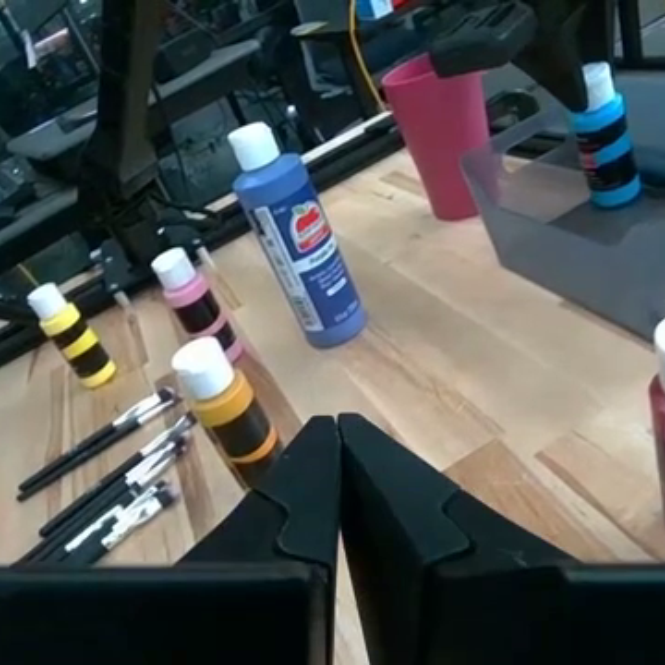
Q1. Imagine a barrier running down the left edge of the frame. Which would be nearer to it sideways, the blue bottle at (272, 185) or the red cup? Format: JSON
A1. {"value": "the blue bottle"}

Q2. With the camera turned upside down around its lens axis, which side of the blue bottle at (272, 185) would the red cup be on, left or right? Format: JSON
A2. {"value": "left"}

